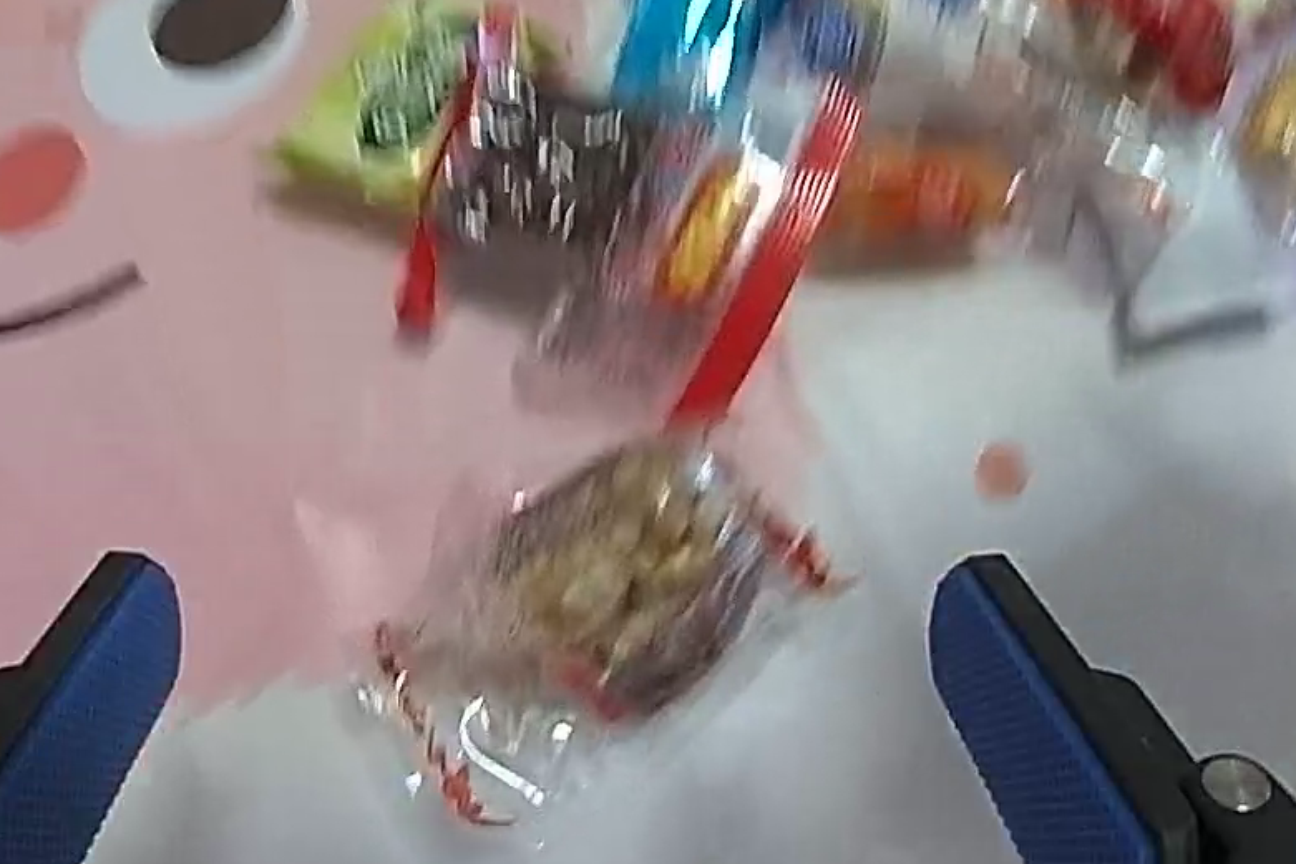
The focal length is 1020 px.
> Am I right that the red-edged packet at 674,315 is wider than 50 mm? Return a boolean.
false
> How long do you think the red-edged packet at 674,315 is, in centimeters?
7.6 cm
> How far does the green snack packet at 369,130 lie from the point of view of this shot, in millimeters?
227 mm
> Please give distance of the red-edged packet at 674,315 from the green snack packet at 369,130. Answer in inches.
3.1 in
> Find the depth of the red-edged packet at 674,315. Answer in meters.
0.212 m
